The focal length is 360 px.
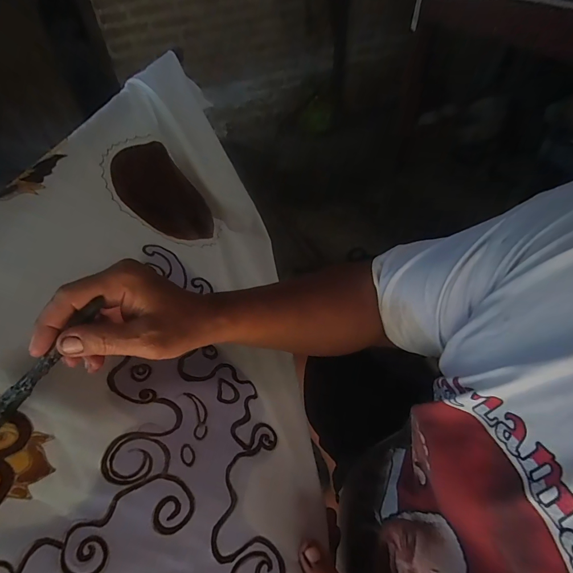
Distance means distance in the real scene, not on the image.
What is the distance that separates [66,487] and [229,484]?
0.433ft

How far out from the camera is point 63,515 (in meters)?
0.255

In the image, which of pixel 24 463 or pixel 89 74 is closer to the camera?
pixel 24 463

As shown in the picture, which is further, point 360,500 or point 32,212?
point 32,212

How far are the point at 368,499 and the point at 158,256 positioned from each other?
1.281 feet

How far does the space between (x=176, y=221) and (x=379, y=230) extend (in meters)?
1.125

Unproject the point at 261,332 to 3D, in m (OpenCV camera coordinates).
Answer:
(-0.027, 0.047, 0.350)

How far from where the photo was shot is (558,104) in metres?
1.396

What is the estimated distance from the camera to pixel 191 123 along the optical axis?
2.437ft

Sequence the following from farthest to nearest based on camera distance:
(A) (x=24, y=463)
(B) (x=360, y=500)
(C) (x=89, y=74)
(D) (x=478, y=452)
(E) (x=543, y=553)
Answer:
1. (C) (x=89, y=74)
2. (B) (x=360, y=500)
3. (A) (x=24, y=463)
4. (D) (x=478, y=452)
5. (E) (x=543, y=553)

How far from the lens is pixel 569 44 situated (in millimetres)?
1202

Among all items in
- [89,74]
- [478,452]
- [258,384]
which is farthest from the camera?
[89,74]

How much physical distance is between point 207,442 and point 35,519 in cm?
14.2

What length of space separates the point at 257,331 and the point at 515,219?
22.6 cm

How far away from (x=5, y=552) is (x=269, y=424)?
0.773 feet

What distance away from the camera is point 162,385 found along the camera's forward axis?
0.353 metres

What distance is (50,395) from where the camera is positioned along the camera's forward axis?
0.980 feet

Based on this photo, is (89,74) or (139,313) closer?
(139,313)

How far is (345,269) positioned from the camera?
0.405 metres

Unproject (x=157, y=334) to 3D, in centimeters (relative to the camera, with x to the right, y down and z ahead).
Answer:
(-10.1, 3.8, 26.7)

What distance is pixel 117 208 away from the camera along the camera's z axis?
0.511 meters

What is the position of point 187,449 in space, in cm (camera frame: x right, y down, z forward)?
(-9.2, 15.0, 31.4)

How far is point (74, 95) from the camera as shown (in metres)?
1.480
